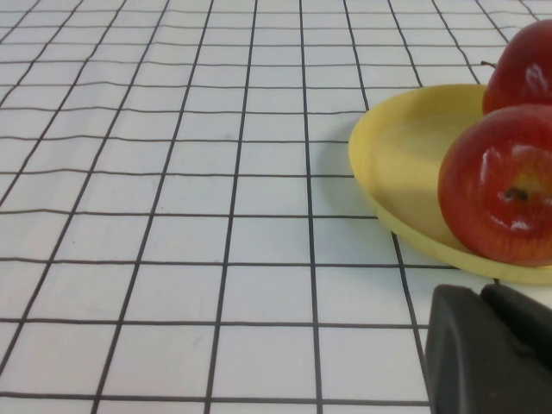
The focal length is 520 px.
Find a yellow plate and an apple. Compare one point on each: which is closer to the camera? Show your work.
Yellow plate: pixel (399, 142), depth ≈ 37.0 cm
Apple: pixel (495, 172), depth ≈ 24.9 cm
Compare the depths: 24.9 < 37.0
Closer to the camera: apple
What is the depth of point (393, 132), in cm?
37.7
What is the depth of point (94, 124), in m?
0.401
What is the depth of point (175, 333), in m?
0.257
